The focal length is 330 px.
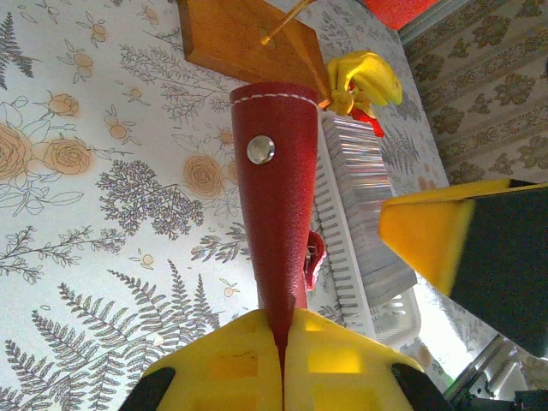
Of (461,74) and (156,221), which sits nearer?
(156,221)

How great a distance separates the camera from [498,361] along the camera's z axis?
0.61m

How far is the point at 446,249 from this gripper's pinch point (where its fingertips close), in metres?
0.06

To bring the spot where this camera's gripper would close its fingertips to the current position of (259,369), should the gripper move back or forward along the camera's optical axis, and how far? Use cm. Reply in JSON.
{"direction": "back", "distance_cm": 3.1}

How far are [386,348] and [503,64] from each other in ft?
2.75

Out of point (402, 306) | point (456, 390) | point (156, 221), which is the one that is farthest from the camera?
point (456, 390)

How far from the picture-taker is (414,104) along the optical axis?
71.7 centimetres

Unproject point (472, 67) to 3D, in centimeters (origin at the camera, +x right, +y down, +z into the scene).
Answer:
(43.5, -31.0, 73.6)

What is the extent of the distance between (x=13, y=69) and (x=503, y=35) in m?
0.85

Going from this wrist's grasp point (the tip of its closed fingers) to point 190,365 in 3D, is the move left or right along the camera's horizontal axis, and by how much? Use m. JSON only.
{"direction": "left", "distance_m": 0.019}

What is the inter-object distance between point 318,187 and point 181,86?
0.18 m

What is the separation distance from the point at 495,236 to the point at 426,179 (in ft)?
1.89

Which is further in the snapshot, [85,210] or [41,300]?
[85,210]

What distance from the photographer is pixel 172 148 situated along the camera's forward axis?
0.941 feet

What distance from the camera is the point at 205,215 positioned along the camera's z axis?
28.9 cm

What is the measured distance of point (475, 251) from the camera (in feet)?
0.36

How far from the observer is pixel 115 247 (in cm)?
23.3

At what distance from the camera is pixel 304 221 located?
0.08 meters

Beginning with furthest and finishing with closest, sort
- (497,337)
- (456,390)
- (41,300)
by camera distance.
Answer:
1. (497,337)
2. (456,390)
3. (41,300)

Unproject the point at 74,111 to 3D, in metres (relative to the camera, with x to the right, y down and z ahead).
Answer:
(-0.147, -0.069, 0.241)

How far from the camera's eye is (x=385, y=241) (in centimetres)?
13.8

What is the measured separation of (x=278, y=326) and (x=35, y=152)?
220mm

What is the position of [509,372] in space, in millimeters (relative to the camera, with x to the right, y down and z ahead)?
(439, 314, 624)

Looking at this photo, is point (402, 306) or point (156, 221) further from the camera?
point (402, 306)

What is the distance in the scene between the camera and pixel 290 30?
1.429 ft

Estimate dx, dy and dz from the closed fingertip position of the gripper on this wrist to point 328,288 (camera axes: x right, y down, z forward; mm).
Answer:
(55, 56, 272)
